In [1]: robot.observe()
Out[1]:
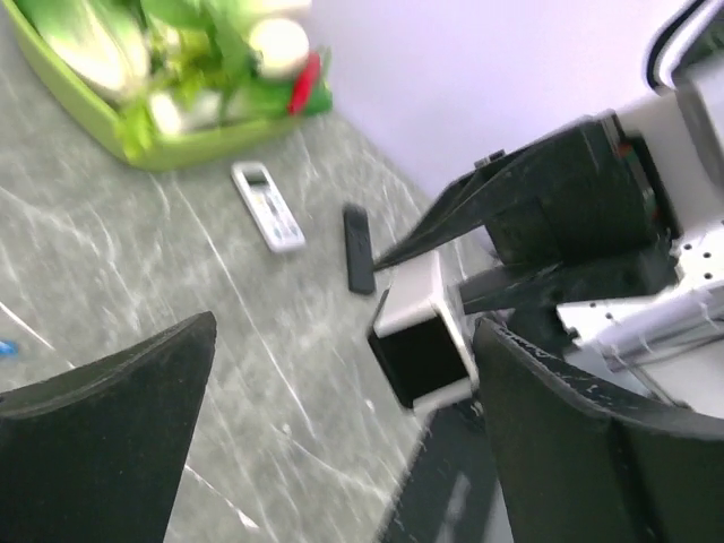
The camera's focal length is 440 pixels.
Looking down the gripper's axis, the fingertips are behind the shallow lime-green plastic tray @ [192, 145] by 0.327 meters.
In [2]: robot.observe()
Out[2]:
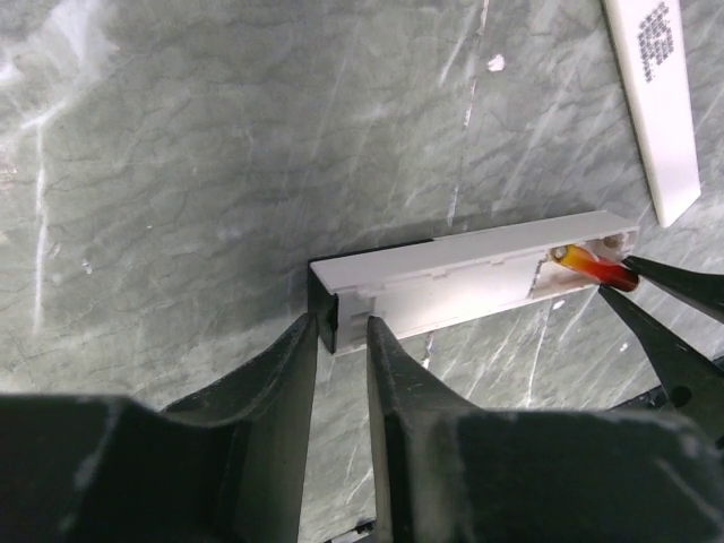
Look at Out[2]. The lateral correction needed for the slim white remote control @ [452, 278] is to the right.
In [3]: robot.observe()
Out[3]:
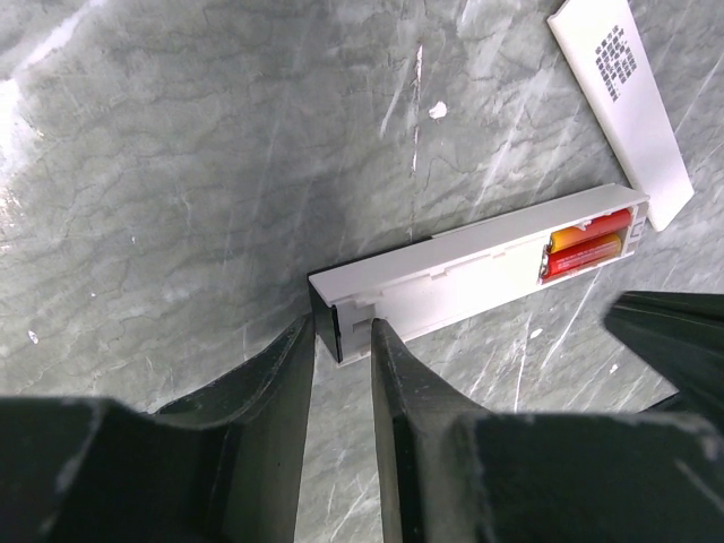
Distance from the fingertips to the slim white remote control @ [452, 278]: 0.042 meters.
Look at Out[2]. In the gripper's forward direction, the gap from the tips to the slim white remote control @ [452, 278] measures 0.018 meters.
